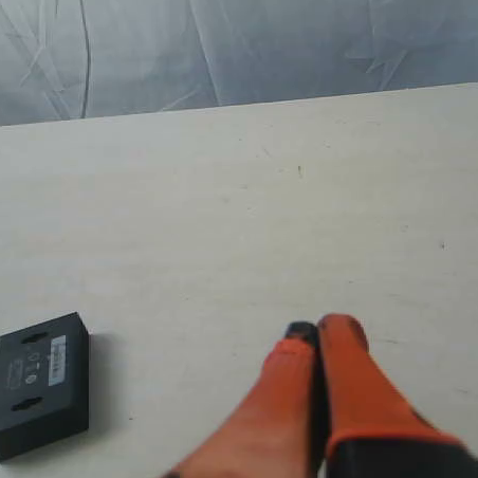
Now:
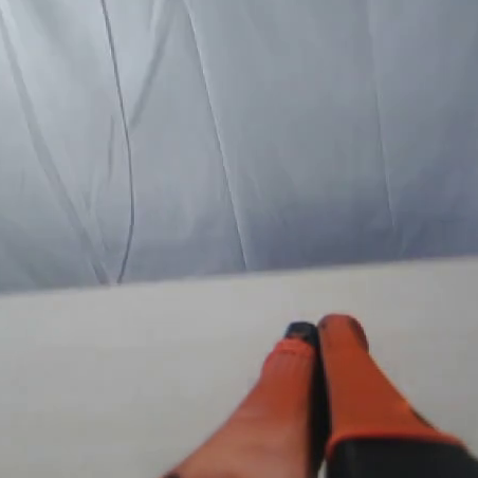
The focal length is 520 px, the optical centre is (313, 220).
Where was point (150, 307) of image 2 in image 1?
[117, 143]
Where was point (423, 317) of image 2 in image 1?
[404, 146]
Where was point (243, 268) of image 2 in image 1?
[215, 100]
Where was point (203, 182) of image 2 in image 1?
[162, 5]
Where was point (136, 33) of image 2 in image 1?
out of view
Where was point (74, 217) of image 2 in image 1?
[23, 49]
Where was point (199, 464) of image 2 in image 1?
on the gripper
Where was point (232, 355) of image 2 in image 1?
[206, 188]
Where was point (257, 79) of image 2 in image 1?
out of view
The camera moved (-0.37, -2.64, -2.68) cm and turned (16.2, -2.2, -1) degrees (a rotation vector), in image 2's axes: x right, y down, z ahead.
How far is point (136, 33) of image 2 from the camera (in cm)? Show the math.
Match in image 1: out of view, so can't triangulate
Depth by eye ≈ 76.3 cm
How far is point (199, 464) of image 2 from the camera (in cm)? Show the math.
Match in image 1: it moves with the camera, so can't triangulate
Depth by eye ≈ 6.6 cm
